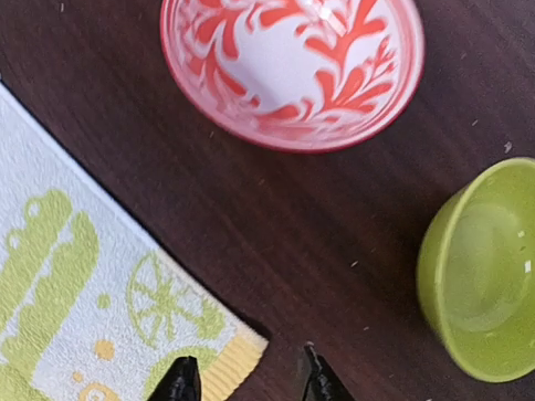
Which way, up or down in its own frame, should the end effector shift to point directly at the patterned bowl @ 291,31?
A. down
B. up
B
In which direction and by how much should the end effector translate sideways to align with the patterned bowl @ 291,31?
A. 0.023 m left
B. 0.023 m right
B
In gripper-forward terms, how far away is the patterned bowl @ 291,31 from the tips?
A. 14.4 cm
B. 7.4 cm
A
